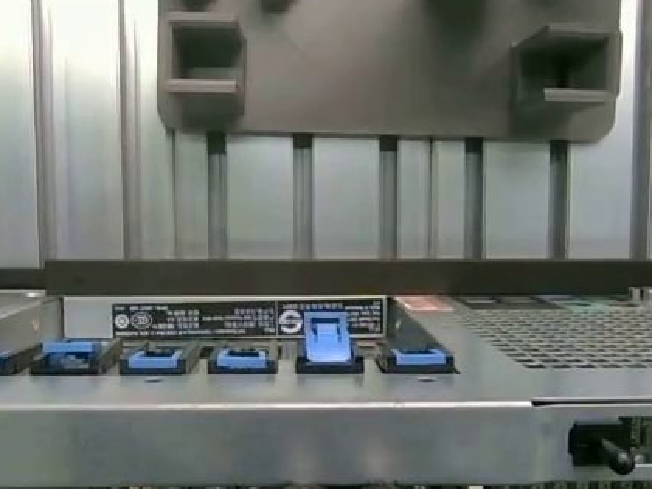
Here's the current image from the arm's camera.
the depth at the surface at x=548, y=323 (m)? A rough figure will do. The depth is 0.21 metres.
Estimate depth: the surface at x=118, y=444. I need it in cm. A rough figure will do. That's 12 centimetres.
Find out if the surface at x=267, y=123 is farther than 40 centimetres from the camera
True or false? False.
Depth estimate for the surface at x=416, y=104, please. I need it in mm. Approximately 282 millimetres.
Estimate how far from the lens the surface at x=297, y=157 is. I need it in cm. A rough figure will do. Maybe 28 centimetres.
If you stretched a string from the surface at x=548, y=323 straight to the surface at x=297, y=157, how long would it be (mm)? 136 millimetres or so.
